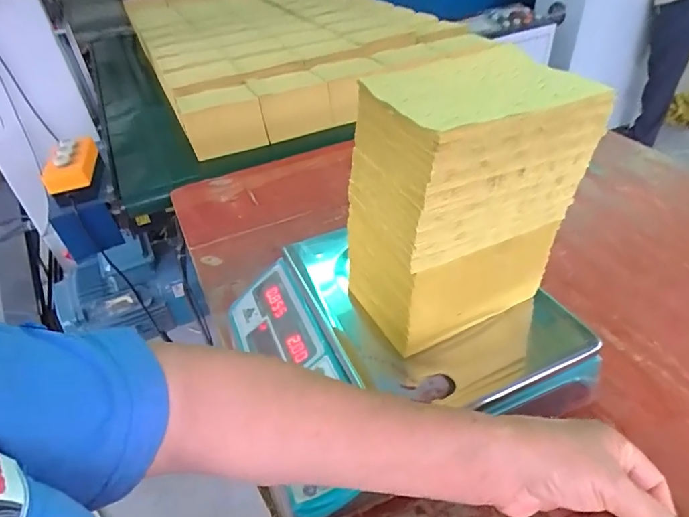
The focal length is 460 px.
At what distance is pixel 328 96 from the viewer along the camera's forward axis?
103.1 centimetres

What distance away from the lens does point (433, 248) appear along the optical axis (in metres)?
0.365

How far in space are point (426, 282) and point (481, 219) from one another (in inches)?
2.68

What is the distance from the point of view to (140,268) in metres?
1.295

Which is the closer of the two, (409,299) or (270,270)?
(409,299)

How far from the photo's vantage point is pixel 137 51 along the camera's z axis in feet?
4.570

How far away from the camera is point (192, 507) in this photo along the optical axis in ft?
3.648

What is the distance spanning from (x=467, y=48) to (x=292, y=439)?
3.905 ft

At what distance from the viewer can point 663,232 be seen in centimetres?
75.5

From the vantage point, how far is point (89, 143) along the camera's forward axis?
853 mm

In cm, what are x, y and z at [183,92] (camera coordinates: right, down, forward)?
(-35.9, -37.2, 102.3)

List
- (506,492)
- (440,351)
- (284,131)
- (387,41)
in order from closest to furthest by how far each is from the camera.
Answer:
(506,492)
(440,351)
(284,131)
(387,41)

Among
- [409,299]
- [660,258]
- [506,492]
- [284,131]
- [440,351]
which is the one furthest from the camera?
[284,131]

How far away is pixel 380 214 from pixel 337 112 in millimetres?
720

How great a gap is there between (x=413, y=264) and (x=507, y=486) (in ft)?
0.544

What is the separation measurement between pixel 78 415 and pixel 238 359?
100 millimetres

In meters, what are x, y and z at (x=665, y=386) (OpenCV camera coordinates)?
(0.355, 0.142, 0.506)

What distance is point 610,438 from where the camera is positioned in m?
0.300

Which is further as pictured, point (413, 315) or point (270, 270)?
point (270, 270)

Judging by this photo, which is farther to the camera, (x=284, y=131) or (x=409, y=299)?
(x=284, y=131)

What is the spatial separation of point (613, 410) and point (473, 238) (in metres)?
0.264

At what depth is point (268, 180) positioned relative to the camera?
89.8 centimetres

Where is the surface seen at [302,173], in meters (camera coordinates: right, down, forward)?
(-0.083, -0.169, 0.915)
